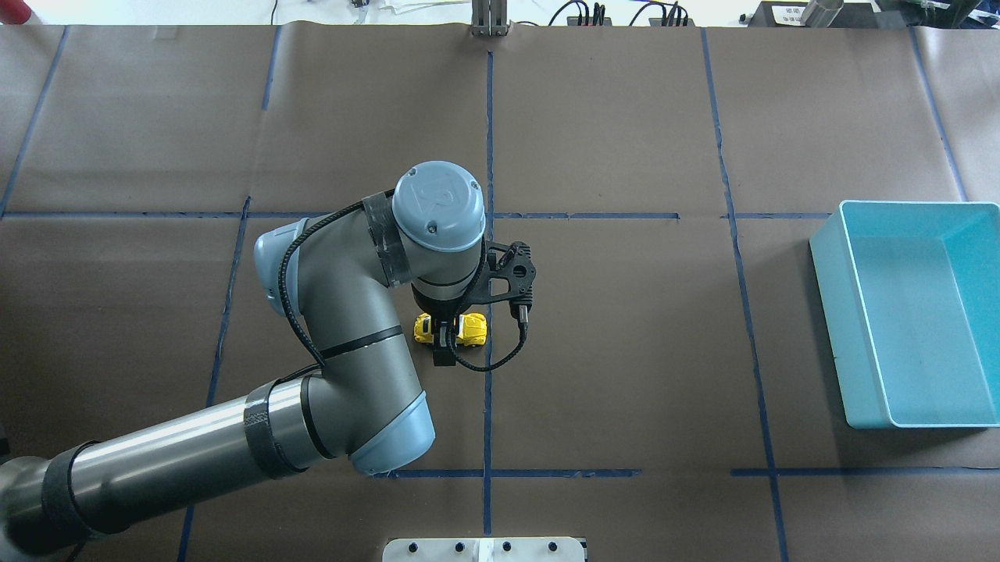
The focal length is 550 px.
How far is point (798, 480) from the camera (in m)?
0.759
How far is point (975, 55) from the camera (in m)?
1.026
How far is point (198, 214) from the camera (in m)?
0.895
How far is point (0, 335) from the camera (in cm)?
81.9
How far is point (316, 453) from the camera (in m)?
0.448
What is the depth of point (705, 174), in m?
0.933
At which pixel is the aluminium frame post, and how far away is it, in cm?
(480, 13), 98.7 cm
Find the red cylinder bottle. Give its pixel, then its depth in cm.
(12, 12), 114.1 cm
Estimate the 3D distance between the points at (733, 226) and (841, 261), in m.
0.166
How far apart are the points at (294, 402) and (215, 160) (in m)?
0.658
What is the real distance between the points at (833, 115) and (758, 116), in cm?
13.4
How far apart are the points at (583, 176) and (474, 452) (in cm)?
48.1
